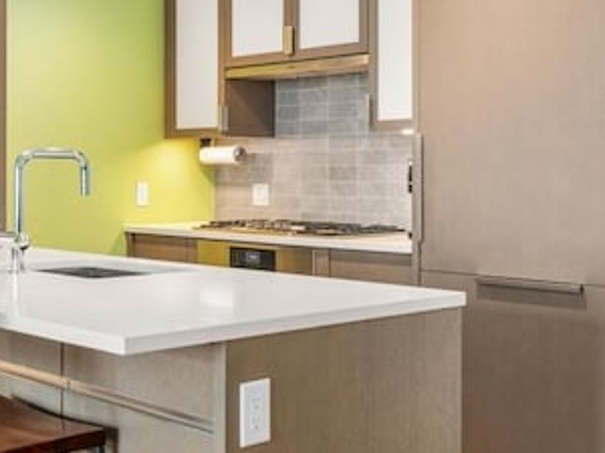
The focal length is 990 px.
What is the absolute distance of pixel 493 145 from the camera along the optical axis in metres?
3.62

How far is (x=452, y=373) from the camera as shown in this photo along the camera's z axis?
7.85 ft

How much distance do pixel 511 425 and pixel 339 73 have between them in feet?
6.44

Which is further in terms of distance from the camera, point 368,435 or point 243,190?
point 243,190

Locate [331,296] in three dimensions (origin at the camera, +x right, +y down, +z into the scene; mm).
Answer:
(63, 158, 2275)

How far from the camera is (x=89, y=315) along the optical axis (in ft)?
6.45

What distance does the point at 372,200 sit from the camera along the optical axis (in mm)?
4831

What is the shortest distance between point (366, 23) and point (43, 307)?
2663 mm

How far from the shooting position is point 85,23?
4937 mm

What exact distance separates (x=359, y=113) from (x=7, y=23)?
172cm

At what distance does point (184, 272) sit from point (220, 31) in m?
2.46

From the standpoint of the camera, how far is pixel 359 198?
4.88 metres

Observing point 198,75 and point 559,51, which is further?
point 198,75

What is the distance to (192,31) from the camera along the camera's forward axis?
5.18 m

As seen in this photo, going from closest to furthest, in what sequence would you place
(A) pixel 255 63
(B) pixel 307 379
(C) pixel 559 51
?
(B) pixel 307 379, (C) pixel 559 51, (A) pixel 255 63

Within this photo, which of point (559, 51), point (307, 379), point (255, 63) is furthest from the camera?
point (255, 63)

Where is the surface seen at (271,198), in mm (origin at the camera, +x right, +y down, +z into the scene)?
(-169, -151, 5289)

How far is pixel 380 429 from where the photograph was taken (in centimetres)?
222

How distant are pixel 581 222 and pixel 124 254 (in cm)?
261

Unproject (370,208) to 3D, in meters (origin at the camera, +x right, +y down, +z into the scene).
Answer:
(0.32, -0.09, 4.84)

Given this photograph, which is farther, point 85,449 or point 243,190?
point 243,190

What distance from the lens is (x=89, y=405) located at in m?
2.21

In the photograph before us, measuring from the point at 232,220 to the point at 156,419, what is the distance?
3.47 m
